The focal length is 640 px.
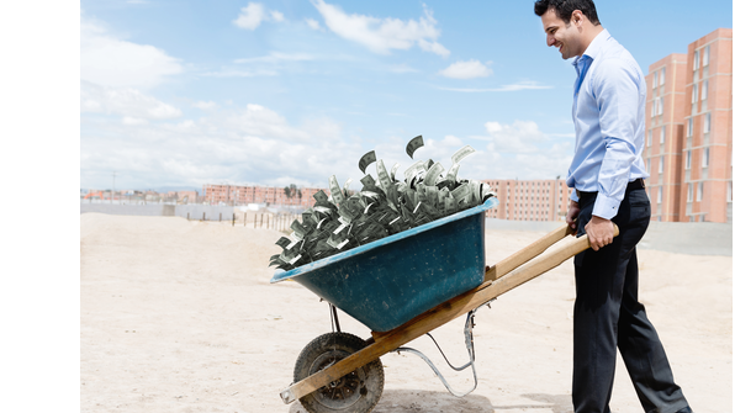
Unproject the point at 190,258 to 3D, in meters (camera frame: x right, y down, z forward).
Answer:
(-3.79, 1.12, 13.96)

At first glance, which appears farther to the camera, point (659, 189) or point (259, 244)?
point (659, 189)

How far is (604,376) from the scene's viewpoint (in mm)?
2793

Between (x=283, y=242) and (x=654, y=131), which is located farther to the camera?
(x=654, y=131)

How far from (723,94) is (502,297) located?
33.2 metres

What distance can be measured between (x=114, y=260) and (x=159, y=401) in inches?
396

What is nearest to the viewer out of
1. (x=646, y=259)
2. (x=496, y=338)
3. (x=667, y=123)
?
(x=496, y=338)

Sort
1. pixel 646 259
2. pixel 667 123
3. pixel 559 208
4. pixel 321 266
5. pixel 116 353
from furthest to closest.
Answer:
pixel 559 208, pixel 667 123, pixel 646 259, pixel 116 353, pixel 321 266

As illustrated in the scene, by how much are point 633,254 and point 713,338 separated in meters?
5.59

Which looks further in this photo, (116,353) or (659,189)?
(659,189)

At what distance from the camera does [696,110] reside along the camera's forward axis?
3894 centimetres

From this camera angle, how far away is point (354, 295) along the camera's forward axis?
2826 millimetres

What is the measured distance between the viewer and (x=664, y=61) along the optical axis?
4320 cm

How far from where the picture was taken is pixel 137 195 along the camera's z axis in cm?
7168

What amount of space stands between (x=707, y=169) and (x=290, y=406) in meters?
40.2

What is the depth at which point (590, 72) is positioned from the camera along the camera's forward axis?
278cm

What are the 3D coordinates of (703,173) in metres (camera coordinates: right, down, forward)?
(20.53, -2.05, 38.06)

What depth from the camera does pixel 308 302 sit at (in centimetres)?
823

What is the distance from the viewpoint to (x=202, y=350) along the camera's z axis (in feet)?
16.3

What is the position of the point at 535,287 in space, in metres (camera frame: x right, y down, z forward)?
(3.36, 1.63, 12.59)

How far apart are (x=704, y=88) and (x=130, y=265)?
36.7 metres

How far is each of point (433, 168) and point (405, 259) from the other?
433 millimetres

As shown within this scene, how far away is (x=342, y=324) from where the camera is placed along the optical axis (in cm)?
666
